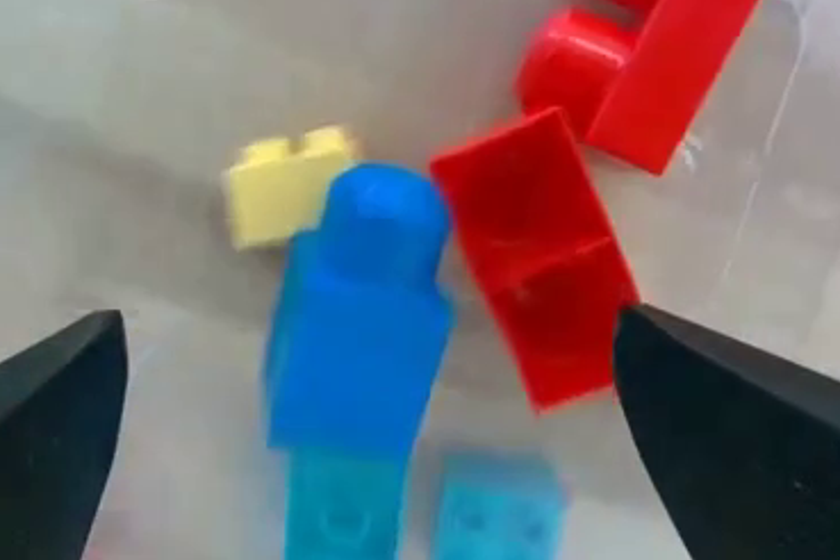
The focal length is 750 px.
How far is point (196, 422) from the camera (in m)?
0.225
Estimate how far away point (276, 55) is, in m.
0.207
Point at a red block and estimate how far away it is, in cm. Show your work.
Pixel: (536, 231)
Edge pixels: (493, 133), (599, 388)
Span in the image = sqrt((599 - 493)**2 + (388 - 133)**2) = 276 px
Physical span ~ 6.3 cm
Depth = focal length * physical span / span in the image = 750 * 6.3 / 276 = 17.1 cm
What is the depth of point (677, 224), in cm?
20.2
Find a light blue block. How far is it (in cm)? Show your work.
Pixel: (349, 490)
Edge pixels: (287, 509), (402, 522)
Span in the image = sqrt((402 - 287)**2 + (522 - 509)**2) = 116 px
Physical span ~ 3.2 cm
Depth = focal length * physical span / span in the image = 750 * 3.2 / 116 = 20.7 cm
